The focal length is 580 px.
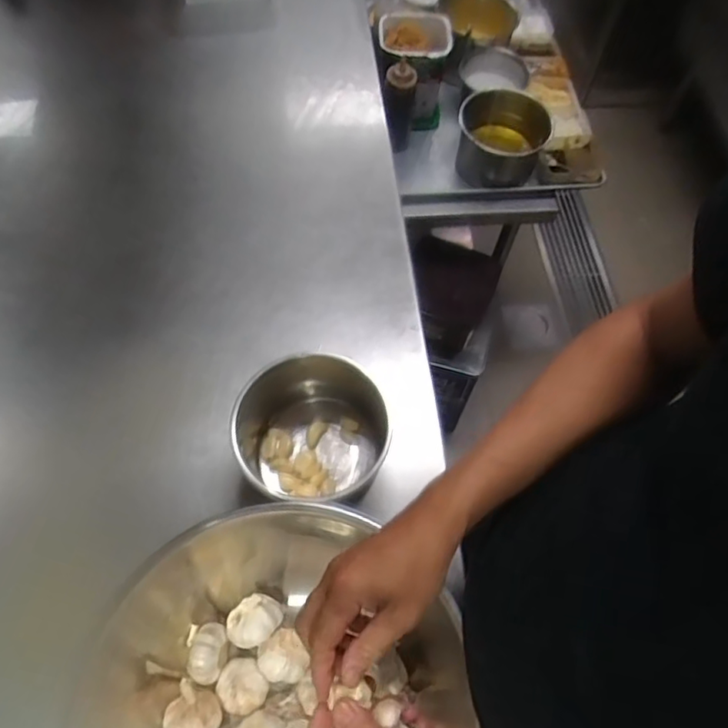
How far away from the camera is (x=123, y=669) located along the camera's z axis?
597 mm

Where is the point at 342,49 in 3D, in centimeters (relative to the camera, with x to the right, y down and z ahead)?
(-3.8, -57.8, 107.9)

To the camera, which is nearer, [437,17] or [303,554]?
[303,554]

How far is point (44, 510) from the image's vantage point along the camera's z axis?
0.684 meters

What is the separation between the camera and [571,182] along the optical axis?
116.3cm

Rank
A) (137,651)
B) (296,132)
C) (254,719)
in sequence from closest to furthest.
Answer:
(254,719) → (137,651) → (296,132)

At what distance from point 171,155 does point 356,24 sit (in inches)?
17.75

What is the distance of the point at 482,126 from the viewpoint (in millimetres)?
1181

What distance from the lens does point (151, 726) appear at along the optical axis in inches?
20.95

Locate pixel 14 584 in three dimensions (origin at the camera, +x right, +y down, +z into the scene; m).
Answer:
(-0.396, 0.251, 0.668)

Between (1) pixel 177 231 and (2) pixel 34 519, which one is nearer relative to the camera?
(2) pixel 34 519

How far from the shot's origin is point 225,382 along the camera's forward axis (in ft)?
2.317

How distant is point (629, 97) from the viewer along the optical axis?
2179 millimetres

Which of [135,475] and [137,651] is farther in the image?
[135,475]

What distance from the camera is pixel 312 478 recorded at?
25.63 inches

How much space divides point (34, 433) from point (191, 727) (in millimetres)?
379

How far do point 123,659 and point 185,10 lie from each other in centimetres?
115.0

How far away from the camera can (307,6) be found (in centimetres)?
110.7

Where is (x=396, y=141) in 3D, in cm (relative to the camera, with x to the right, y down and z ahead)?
(6.6, -45.0, 117.6)

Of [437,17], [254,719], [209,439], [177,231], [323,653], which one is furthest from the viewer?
[437,17]

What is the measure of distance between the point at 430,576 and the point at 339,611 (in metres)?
0.068

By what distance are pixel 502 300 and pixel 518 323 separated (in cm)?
8.8

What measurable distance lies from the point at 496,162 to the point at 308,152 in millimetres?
458
